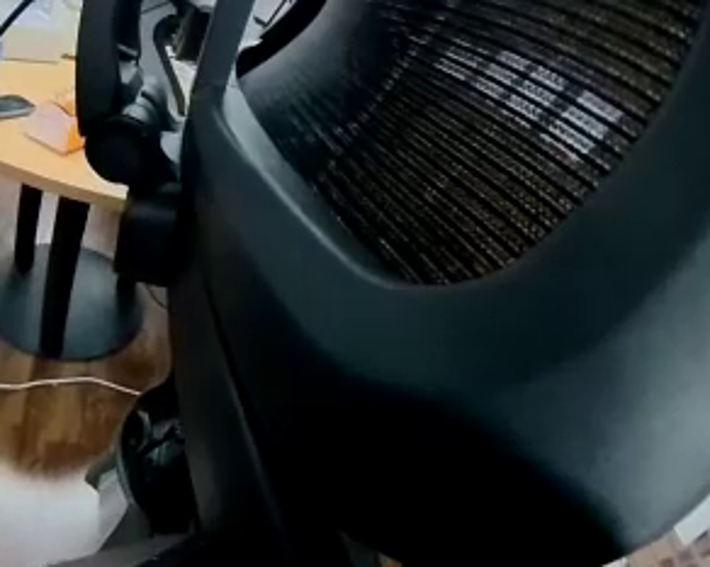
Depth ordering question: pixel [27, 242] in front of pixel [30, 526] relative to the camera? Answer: Nope
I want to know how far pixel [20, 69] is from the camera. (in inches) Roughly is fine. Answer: The image puts pixel [20, 69] at a depth of 23 in.
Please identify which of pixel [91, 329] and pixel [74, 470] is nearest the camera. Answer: Between pixel [91, 329] and pixel [74, 470], the lens is nearest to pixel [74, 470].
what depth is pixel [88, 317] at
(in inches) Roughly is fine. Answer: From the lens, pixel [88, 317] is about 41 in away.
